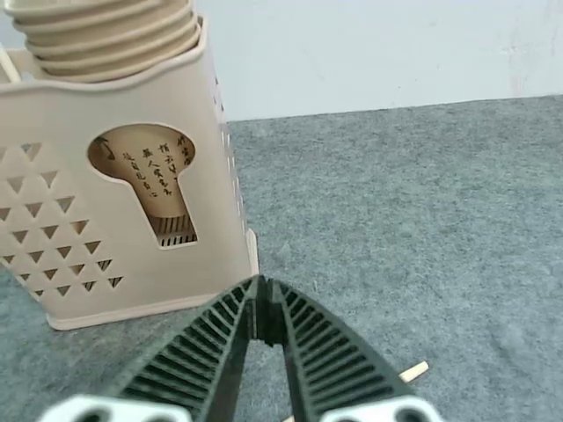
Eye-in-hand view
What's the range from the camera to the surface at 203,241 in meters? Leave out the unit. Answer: 0.23
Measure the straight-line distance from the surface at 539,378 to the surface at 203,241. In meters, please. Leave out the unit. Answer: 0.19
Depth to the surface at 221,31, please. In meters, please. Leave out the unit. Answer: 0.40
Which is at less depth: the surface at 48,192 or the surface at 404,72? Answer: surface at 48,192
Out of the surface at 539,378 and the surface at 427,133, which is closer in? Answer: surface at 539,378
